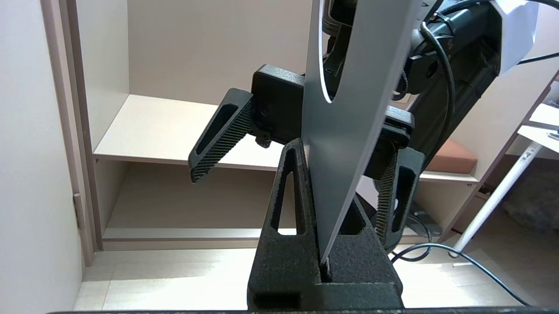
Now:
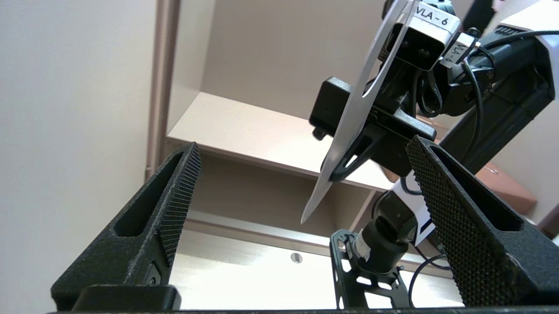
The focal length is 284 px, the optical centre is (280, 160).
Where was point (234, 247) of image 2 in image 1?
[196, 259]
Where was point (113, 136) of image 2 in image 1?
[9, 172]
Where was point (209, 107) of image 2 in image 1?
[142, 110]
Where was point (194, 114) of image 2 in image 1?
[125, 122]
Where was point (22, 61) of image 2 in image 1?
out of view
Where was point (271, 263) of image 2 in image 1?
[238, 267]
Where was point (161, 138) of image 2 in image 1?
[87, 157]
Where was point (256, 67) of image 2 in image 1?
[189, 60]
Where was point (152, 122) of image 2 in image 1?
[69, 141]
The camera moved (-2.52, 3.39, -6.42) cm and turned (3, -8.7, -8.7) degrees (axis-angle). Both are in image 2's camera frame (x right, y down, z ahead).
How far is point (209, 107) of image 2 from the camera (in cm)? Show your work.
Match in image 1: (142, 110)
Lens distortion: small
Without the rotation = (142, 110) rotated by (-3, 8.7, 8.7) degrees = (200, 112)
Disparity in x = 200 − 209 = -9 px, too small to triangulate
Depth by eye ≈ 123.9 cm
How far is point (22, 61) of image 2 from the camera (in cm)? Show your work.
Match in image 1: out of view, so can't triangulate
Depth by eye ≈ 31.0 cm
